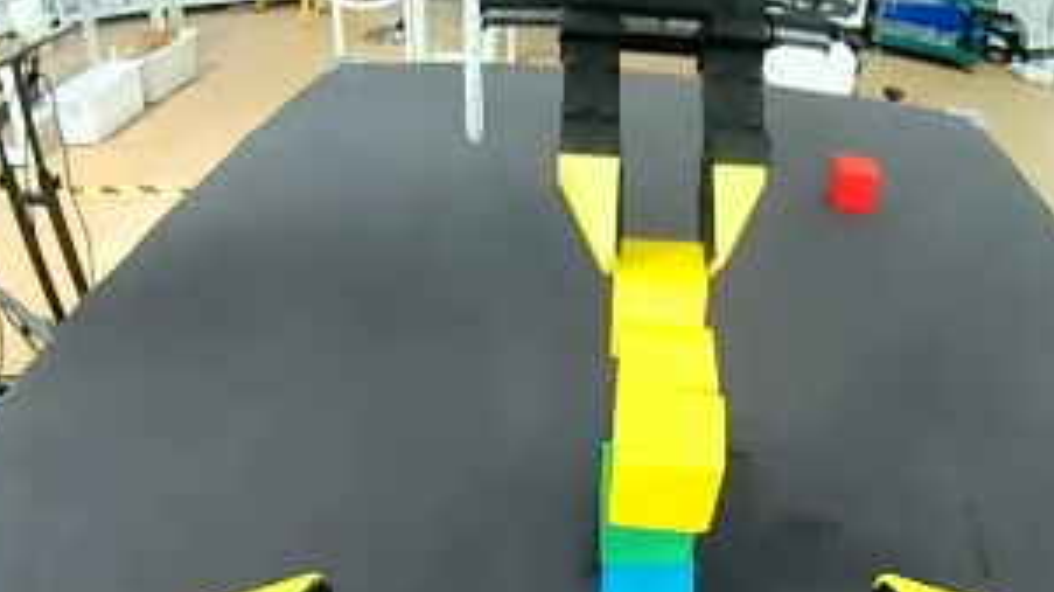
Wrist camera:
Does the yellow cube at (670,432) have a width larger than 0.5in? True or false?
true
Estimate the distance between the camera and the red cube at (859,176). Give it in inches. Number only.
19.4
